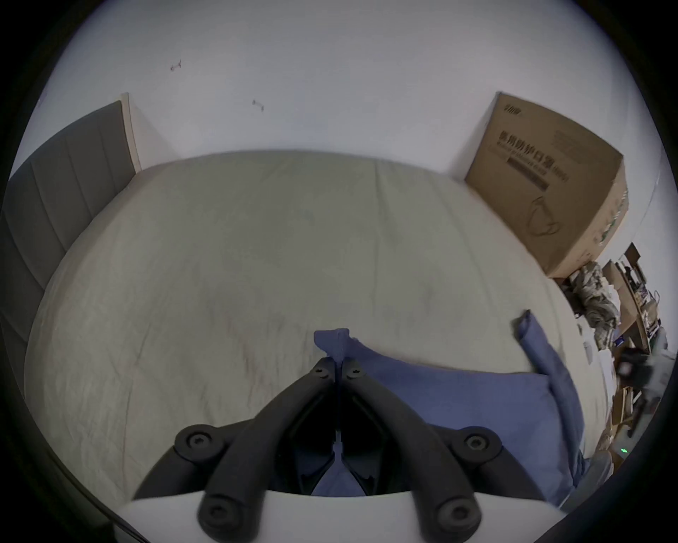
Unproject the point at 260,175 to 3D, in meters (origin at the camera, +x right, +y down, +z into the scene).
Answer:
(-0.205, -0.251, 0.453)

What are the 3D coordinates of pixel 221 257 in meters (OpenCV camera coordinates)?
(-0.171, -0.021, 0.259)

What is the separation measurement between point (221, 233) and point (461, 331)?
0.396 m

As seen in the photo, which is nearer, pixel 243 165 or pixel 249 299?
pixel 249 299

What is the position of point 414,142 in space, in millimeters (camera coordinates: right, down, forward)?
(297, -515, 650)

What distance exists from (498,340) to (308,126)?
799 millimetres

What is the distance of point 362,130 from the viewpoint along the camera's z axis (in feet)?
2.012

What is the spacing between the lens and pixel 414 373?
0.622 feet

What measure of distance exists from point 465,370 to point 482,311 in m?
0.115

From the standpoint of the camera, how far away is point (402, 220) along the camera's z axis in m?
0.392

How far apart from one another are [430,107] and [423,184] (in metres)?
0.342

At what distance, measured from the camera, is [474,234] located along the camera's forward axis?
423mm

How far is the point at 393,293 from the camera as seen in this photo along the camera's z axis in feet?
0.867

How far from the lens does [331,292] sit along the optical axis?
0.251 metres

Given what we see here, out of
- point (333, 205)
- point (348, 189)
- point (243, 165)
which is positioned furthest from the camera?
point (243, 165)

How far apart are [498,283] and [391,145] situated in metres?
0.630

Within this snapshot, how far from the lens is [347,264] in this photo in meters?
0.285

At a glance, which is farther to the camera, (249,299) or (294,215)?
(294,215)

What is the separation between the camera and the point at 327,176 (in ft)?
1.590

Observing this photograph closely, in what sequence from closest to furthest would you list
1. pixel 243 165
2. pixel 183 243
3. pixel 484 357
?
pixel 484 357 → pixel 183 243 → pixel 243 165

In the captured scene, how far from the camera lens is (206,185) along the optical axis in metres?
0.400

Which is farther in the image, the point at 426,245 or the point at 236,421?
the point at 426,245

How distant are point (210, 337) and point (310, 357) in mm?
114
